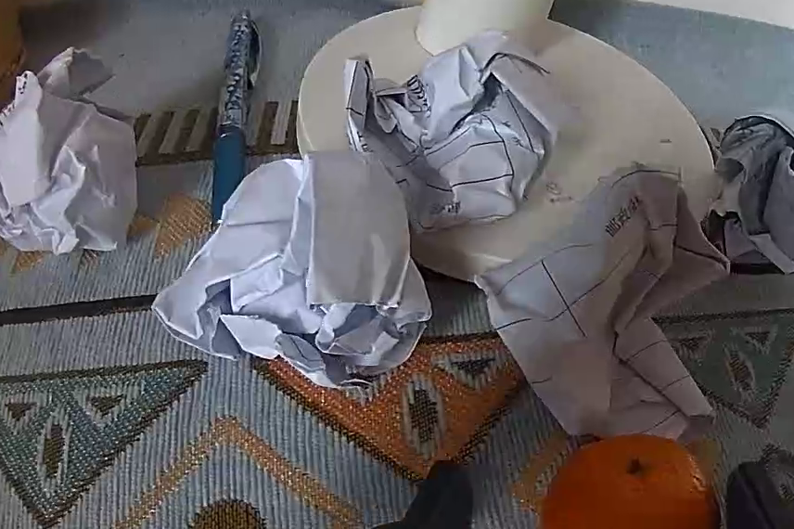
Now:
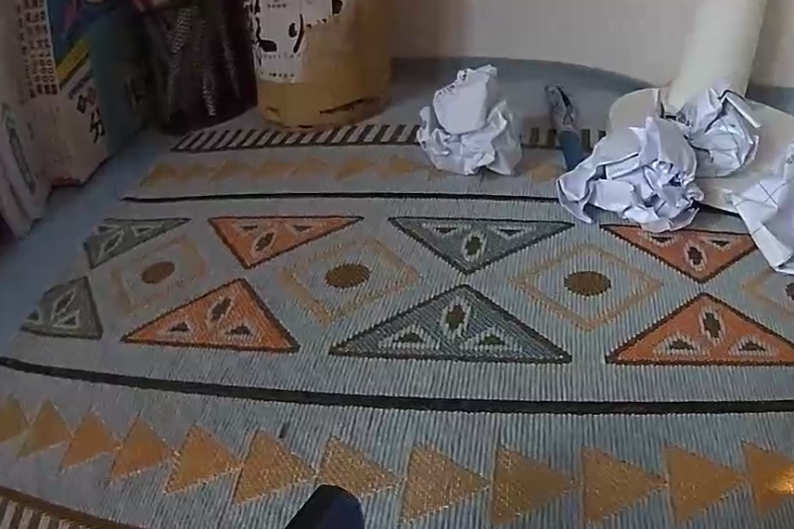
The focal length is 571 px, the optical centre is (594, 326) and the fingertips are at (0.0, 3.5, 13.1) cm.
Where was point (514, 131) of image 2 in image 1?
[116, 163]
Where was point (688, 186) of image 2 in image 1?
[392, 310]
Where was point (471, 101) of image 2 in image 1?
[23, 146]
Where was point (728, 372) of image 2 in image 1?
out of view
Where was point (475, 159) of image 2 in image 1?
[56, 240]
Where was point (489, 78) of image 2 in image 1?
[41, 95]
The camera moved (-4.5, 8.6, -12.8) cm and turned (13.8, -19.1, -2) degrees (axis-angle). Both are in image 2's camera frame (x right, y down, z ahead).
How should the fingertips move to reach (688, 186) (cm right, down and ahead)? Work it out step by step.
Same point in image 1: (392, 310)
Lens distortion: small
Corrected for the turn = (392, 310) rotated by (-13.8, 19.1, 2) degrees = (587, 444)
Disparity in y = 444 - 186 = 258 px
Pixels from centre = 444 - 326 = 118 px
Depth = (focal length * move down - pixels from centre * move ahead) / disparity = (571 * 8.6 - 118 * (-12.8)) / 258 = (4910.6 - (-1510.4)) / 258 = 6421 / 258 = 24.9 cm
Right of the camera ~ 4.2 cm
Down from the camera ~ -6.3 cm
From the fingertips = (right, down, depth) - fingertips = (4.2, -6.3, 24.9) - (0.0, 3.5, 13.1) = (4.2, -9.8, 11.8) cm
Between the fingers? no
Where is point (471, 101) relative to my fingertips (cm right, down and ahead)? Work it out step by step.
Same point in image 1: (23, 146)
Lens distortion: too large to triangulate
Depth by eye ~ 25.9 cm
Right of the camera ~ -6.0 cm
Down from the camera ~ -11.0 cm
From the fingertips = (right, down, depth) - fingertips = (-6.0, -11.0, 25.9) - (0.0, 3.5, 13.1) = (-6.0, -14.5, 12.8) cm
Between the fingers? no
